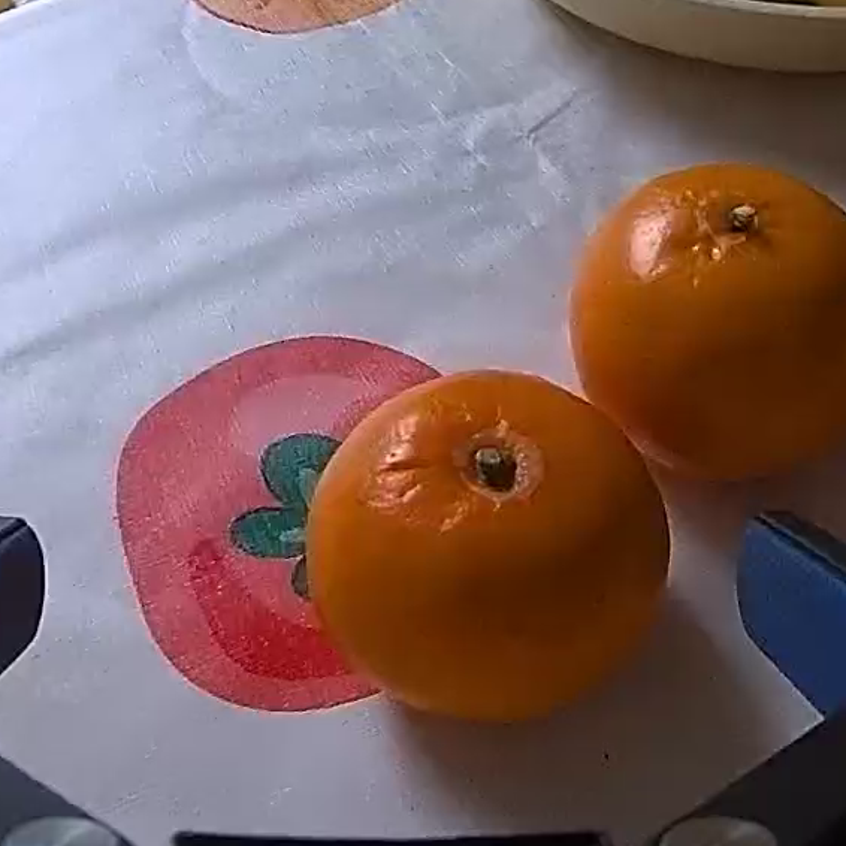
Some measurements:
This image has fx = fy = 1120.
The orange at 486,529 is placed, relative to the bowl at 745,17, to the left in this shot.
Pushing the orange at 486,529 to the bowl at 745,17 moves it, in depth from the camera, farther
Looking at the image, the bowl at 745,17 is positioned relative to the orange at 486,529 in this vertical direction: up.
